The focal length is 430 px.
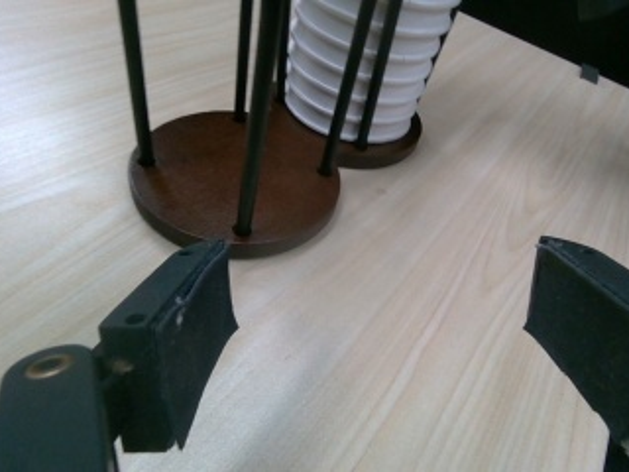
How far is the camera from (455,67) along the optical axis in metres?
0.405

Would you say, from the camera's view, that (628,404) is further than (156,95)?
No

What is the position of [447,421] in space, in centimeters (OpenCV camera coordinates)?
(5.2, 7.3, 16.4)

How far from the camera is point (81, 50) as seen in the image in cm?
29.5

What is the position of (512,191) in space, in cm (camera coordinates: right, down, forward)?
(13.3, -3.0, 28.0)

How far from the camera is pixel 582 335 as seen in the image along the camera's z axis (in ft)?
0.254

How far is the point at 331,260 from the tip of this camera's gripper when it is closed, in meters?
0.097

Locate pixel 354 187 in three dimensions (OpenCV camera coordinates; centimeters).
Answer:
(2.4, -2.8, 25.1)

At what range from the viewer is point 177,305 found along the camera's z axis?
73 millimetres

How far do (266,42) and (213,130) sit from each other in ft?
0.406

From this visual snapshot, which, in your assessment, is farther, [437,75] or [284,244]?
[437,75]

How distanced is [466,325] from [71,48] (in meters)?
0.305

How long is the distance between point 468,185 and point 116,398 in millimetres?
254

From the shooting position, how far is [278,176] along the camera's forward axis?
227 millimetres

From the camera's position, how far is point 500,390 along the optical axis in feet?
0.582

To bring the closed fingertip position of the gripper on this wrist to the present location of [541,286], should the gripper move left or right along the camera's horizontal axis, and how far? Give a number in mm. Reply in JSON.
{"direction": "right", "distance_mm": 33}

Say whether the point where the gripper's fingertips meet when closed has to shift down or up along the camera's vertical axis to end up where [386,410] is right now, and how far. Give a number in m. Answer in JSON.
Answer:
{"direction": "down", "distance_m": 0.060}

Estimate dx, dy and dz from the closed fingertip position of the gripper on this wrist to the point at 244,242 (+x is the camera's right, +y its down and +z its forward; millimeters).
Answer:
(-47, -5, 80)

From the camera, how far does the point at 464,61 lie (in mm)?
420

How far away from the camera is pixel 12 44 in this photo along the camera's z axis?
0.283 meters

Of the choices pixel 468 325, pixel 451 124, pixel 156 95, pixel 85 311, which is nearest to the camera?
pixel 85 311

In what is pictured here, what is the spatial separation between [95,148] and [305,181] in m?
0.113

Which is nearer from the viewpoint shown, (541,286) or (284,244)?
(541,286)

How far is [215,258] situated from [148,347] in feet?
0.094

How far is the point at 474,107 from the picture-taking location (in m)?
0.355

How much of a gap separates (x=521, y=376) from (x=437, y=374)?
1.60 inches

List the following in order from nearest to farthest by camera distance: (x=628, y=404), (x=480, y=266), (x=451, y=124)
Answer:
(x=628, y=404) → (x=480, y=266) → (x=451, y=124)
